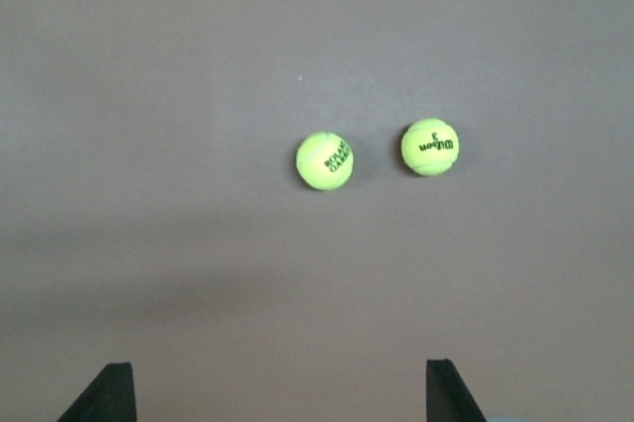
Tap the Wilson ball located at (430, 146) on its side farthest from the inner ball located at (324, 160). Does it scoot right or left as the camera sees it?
left
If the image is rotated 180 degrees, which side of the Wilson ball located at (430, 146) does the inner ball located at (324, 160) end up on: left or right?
right
